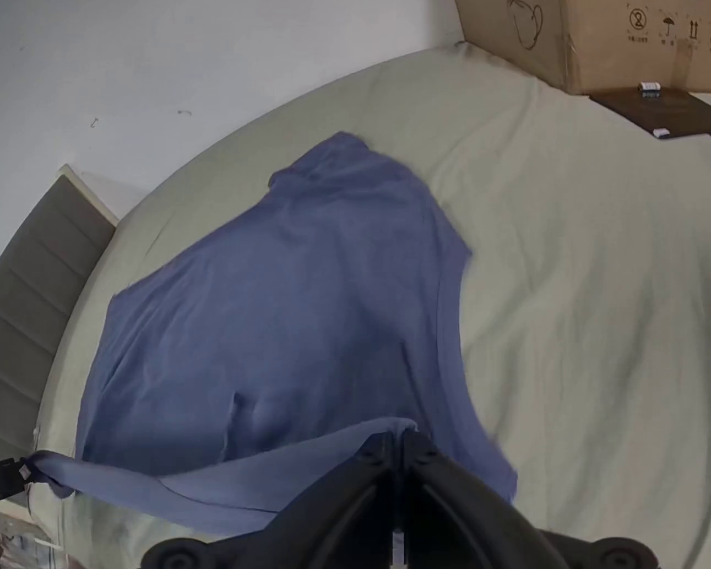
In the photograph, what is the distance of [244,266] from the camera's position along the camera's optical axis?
38.3 cm

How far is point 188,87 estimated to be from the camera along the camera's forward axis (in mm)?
809

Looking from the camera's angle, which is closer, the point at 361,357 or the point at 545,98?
the point at 361,357

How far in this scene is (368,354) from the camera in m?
0.24

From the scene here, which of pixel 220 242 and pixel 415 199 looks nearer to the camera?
pixel 415 199

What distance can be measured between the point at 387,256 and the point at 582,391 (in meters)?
0.20

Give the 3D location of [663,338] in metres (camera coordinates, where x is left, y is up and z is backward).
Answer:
(-0.214, -0.034, -0.143)

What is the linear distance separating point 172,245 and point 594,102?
781 mm

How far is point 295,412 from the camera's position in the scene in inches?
9.23

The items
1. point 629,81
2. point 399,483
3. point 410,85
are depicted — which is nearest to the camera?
point 399,483

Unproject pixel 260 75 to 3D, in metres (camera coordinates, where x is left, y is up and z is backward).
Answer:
(0.315, 0.651, -0.824)

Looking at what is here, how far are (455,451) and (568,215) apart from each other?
22.5cm

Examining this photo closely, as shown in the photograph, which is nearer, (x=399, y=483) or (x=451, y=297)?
(x=399, y=483)

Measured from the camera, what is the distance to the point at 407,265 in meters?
0.28

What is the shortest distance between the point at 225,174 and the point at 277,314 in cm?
50.0

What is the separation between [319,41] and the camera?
76.0 cm

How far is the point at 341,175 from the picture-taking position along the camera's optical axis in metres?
0.41

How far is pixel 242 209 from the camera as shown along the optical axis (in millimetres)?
495

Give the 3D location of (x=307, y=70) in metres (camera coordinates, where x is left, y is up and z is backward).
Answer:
(0.168, 0.661, -0.830)

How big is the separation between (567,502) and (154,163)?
4.493 feet

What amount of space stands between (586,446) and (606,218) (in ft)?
0.66

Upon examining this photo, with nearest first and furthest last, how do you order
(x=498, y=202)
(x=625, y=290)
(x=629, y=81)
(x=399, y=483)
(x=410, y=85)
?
(x=399, y=483), (x=625, y=290), (x=498, y=202), (x=629, y=81), (x=410, y=85)

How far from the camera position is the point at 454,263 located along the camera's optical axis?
257 mm
